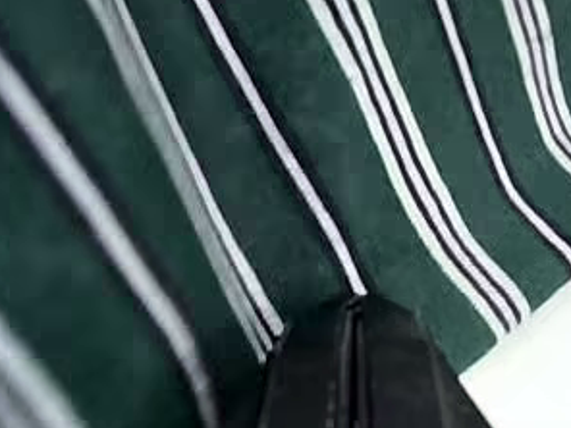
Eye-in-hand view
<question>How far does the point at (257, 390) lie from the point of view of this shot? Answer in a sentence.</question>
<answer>The distance between the lens and the point at (257, 390) is 0.077 m.</answer>
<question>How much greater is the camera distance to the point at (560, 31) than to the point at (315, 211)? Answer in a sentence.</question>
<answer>Seen from the camera, the point at (560, 31) lies further off than the point at (315, 211) by about 0.023 m.</answer>
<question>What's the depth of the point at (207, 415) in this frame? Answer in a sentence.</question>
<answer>The distance between the lens and the point at (207, 415) is 0.084 m.</answer>
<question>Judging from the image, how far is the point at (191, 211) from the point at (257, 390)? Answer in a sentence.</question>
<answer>The point at (191, 211) and the point at (257, 390) are 0.029 m apart.</answer>
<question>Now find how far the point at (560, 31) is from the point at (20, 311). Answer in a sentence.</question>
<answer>Measured point to point, the point at (20, 311) and the point at (560, 31) are 0.114 m apart.</answer>
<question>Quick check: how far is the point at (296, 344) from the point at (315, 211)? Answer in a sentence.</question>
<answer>Measured in 3D, the distance from the point at (296, 344) to the point at (315, 211) is 0.024 m.</answer>
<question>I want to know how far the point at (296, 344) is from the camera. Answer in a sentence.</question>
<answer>The z-distance from the camera to the point at (296, 344) is 0.085 m.</answer>
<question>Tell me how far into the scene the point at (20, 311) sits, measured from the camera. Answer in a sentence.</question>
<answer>The point at (20, 311) has a depth from the camera of 0.081 m.</answer>
